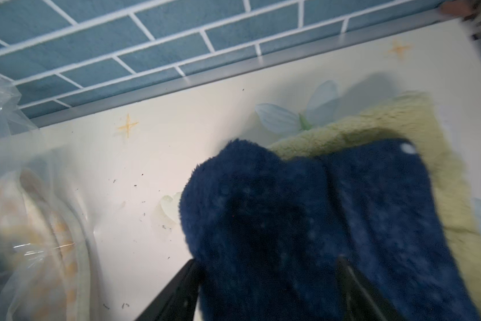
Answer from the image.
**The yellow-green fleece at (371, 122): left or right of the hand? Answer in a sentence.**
It's right for the yellow-green fleece at (371, 122).

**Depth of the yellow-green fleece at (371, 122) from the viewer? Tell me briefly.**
Depth: 0.183 m.

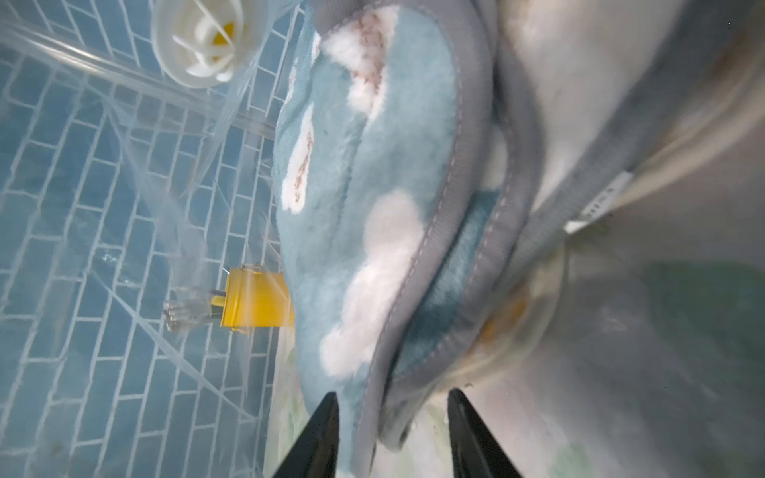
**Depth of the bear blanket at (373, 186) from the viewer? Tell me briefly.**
Depth: 0.102 m.

